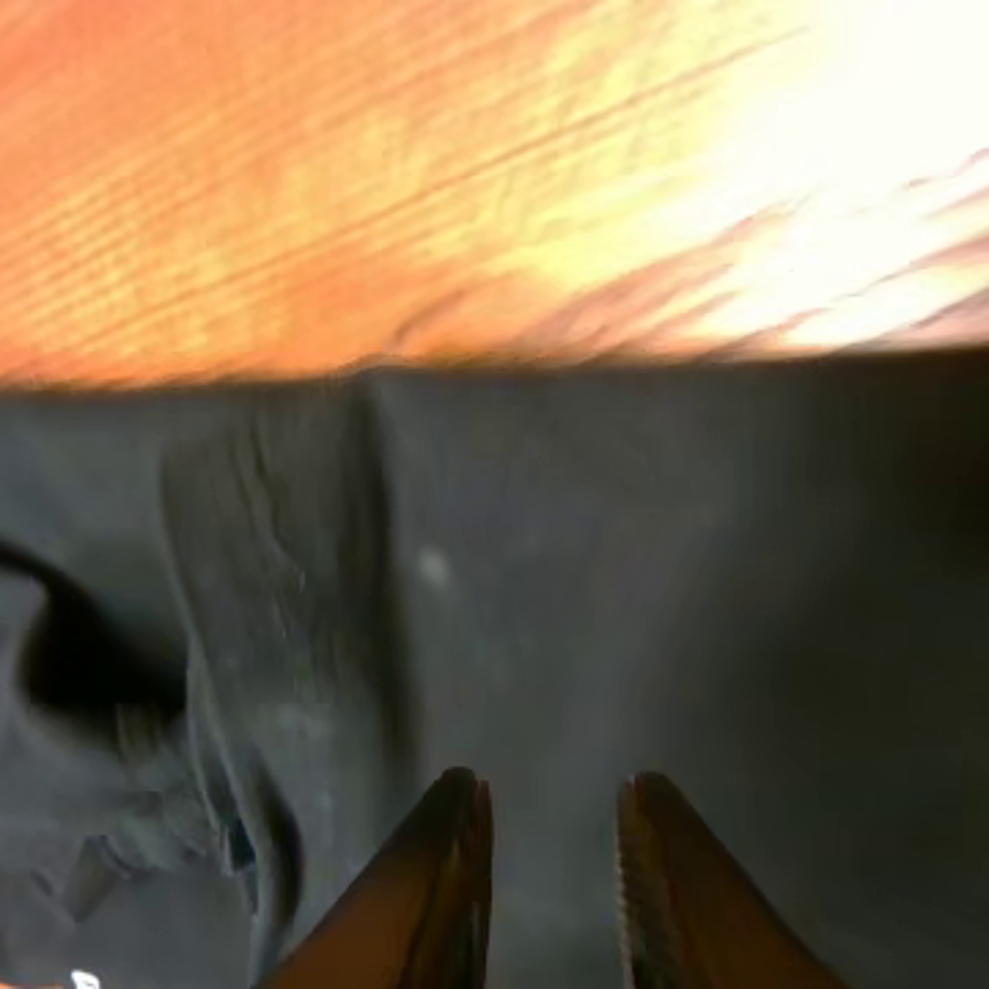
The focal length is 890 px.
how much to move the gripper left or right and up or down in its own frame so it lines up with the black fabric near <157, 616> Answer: Shift 9.8cm to the left and 4.9cm down.
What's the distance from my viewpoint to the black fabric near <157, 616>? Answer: The depth is 22.1cm.
